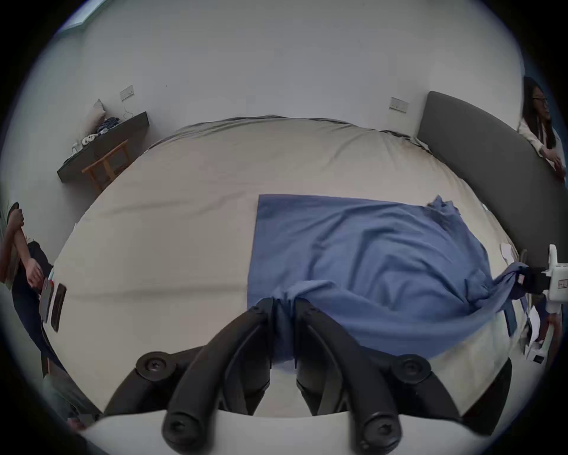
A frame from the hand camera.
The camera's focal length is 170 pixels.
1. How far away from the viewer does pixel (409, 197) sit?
about 16.7 in
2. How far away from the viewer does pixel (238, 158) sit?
about 21.6 in
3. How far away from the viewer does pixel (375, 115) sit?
about 38.0 in
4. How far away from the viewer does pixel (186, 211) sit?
about 14.1 in
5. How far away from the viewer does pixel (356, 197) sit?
about 16.1 in
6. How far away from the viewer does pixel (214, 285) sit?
about 9.6 in
